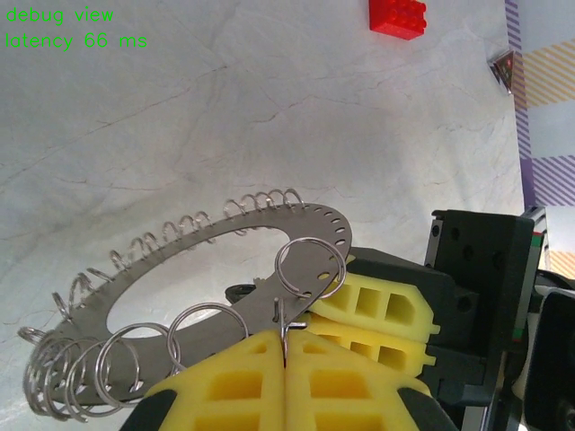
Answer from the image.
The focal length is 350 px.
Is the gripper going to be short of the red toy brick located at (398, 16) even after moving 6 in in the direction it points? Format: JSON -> {"estimate": true}
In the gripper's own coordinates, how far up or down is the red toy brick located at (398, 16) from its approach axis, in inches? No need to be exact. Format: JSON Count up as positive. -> {"up_in": 4}
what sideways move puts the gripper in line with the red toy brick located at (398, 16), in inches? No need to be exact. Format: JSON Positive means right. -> {"right_in": 4}
